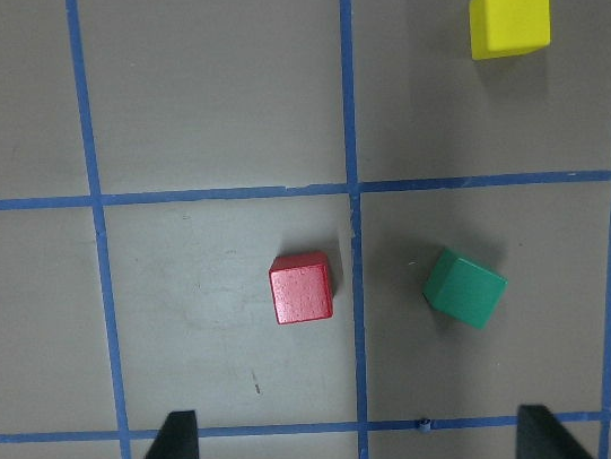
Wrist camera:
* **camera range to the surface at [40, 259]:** 498 mm.
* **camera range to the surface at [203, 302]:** 501 mm.
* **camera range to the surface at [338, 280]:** 495 mm.
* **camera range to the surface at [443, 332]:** 501 mm.
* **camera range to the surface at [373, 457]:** 524 mm.
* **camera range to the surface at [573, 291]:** 491 mm.
